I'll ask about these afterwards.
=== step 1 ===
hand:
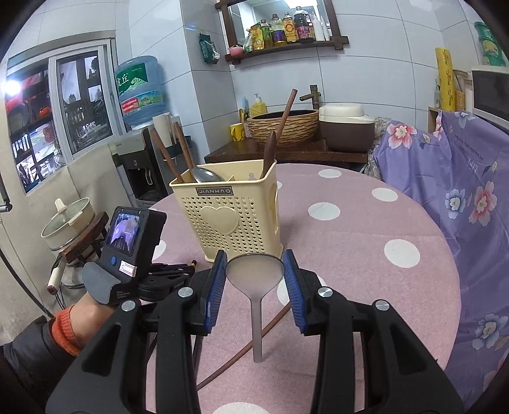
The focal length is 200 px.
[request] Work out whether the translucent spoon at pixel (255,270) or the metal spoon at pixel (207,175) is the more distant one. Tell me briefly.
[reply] Probably the metal spoon.
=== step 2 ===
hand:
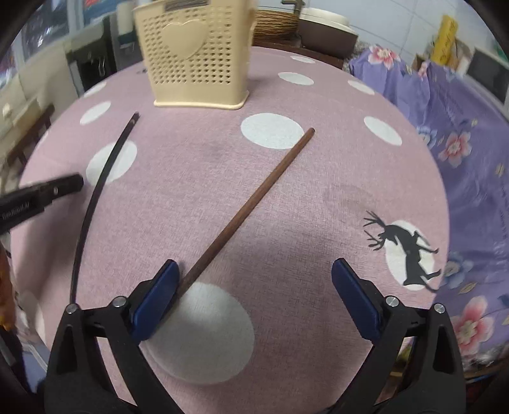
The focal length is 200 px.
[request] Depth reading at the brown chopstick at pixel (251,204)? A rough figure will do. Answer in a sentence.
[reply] The camera is 15 cm from the brown chopstick at pixel (251,204).
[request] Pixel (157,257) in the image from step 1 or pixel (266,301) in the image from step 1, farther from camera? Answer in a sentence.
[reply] Pixel (157,257) in the image from step 1 sits farther back.
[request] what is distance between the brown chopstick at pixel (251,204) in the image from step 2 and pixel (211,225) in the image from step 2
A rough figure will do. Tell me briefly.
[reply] approx 3 cm
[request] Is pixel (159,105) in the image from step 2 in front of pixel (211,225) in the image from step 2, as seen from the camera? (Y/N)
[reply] N.
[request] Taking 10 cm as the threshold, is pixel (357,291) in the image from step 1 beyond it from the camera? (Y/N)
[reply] Y.
